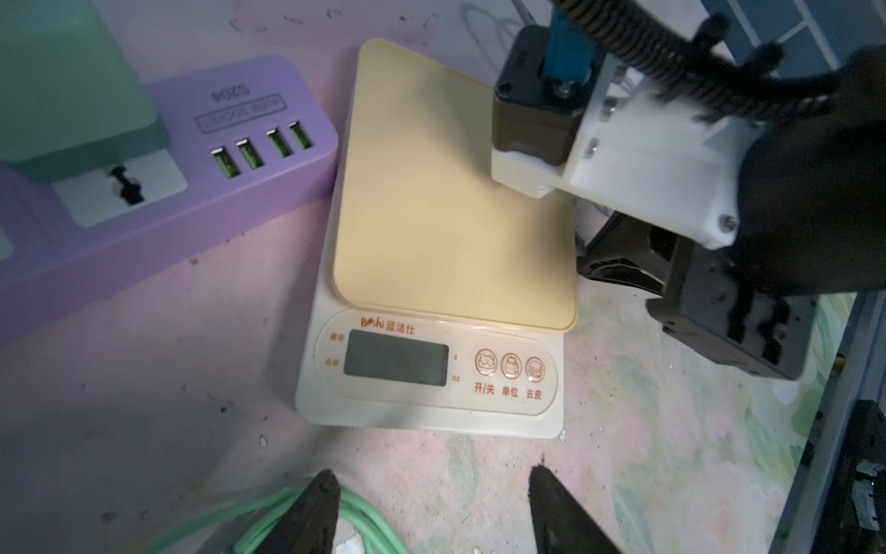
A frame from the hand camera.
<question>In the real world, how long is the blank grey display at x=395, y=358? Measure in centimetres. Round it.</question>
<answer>Around 5 centimetres</answer>
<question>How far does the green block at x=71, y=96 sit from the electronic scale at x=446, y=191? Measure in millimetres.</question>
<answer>Around 128 millimetres</answer>
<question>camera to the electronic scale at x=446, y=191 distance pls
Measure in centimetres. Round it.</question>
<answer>Around 16 centimetres</answer>
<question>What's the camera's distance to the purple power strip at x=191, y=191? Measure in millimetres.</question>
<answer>Around 114 millimetres</answer>
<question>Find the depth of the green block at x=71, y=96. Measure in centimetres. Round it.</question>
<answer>Around 9 centimetres</answer>
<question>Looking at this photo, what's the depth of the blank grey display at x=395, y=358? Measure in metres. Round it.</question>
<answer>Around 0.14 metres</answer>
